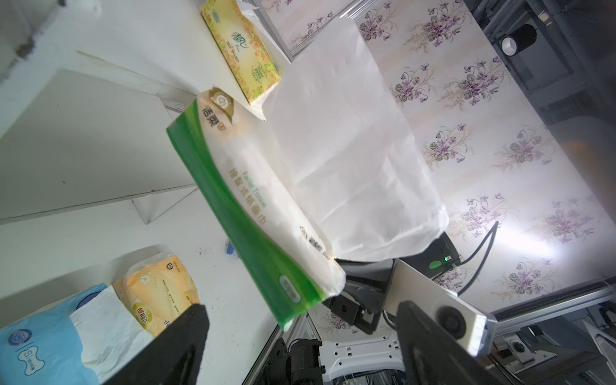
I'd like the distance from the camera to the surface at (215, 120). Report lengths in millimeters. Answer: 106 mm
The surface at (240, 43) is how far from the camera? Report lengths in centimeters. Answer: 25.4 cm
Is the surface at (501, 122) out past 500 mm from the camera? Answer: Yes
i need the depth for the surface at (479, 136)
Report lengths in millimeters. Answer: 673 mm
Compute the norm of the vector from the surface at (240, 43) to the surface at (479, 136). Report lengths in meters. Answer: 0.749 m
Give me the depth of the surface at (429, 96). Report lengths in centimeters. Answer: 70.8 cm
